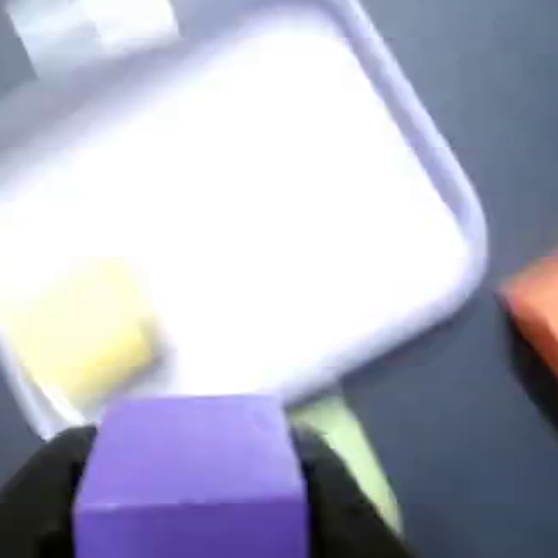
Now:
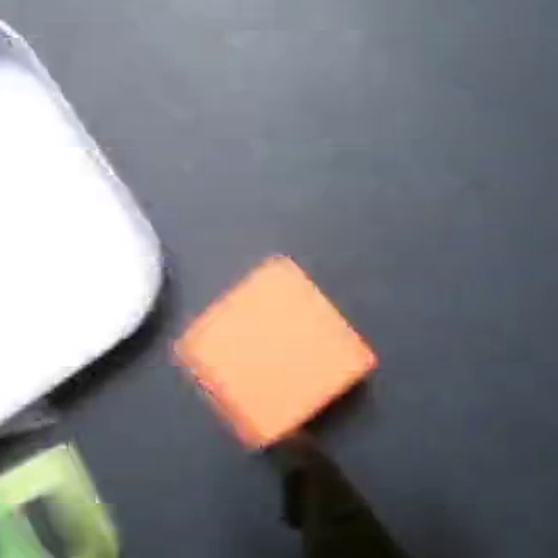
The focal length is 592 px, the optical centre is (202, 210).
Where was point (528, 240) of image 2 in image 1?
out of view
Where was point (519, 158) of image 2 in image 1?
out of view
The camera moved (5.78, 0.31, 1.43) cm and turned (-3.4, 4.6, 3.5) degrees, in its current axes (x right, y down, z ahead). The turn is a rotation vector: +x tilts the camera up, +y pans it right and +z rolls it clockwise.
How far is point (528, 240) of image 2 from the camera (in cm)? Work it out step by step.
Same point in image 1: out of view, so can't triangulate
Estimated depth ≈ 14.8 cm
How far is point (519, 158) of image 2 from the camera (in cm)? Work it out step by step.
Same point in image 1: out of view, so can't triangulate
Estimated depth ≈ 14.8 cm
